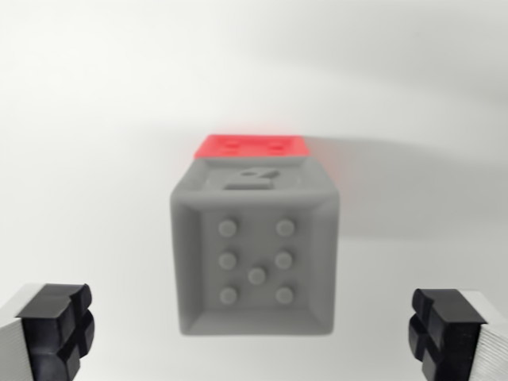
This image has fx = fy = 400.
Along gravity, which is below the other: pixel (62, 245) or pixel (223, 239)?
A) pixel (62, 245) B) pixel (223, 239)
A) pixel (62, 245)
